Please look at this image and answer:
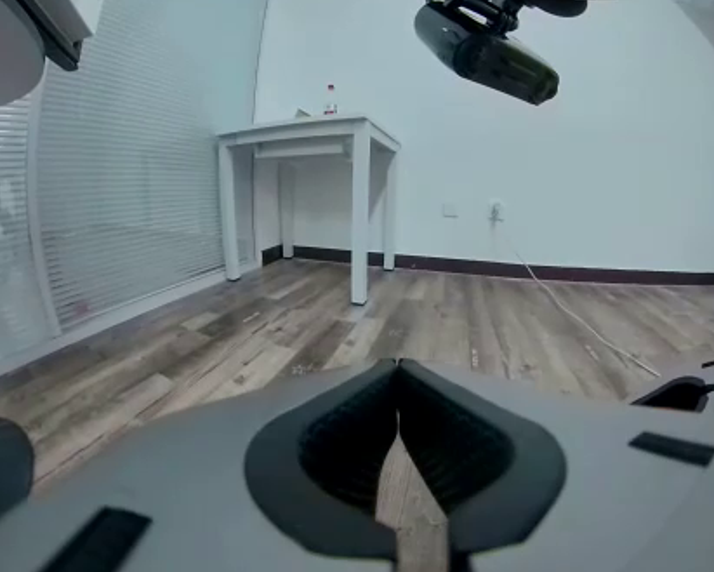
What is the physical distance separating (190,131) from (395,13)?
1.294m

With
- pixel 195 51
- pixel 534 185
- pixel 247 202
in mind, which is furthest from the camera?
pixel 247 202

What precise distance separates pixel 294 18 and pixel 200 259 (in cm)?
157.2

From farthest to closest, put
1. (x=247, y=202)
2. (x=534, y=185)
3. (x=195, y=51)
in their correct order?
(x=247, y=202) > (x=534, y=185) > (x=195, y=51)

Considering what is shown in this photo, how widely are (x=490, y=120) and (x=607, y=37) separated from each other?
967 millimetres

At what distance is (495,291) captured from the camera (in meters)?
1.177

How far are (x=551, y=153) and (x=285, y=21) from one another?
1.837 m

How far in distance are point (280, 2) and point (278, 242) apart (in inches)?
63.55

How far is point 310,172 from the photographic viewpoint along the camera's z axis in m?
1.547

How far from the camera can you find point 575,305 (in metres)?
0.953

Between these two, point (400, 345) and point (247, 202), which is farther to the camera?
point (247, 202)

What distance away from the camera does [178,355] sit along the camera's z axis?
28.52 inches

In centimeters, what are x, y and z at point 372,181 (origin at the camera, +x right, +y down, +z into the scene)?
(8.1, -59.1, 140.7)

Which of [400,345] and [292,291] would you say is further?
[292,291]

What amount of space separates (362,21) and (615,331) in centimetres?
201.2

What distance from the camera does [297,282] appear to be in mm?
1326

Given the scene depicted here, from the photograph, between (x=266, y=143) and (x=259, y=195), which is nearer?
(x=266, y=143)

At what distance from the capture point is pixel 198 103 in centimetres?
94.1

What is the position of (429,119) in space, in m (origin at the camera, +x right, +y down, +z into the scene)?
(0.380, -0.889, 1.178)

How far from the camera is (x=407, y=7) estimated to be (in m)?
0.945

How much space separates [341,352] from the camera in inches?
30.67

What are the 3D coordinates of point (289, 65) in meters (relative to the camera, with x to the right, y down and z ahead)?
(-0.468, -1.320, 1.246)

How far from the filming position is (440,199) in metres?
1.327
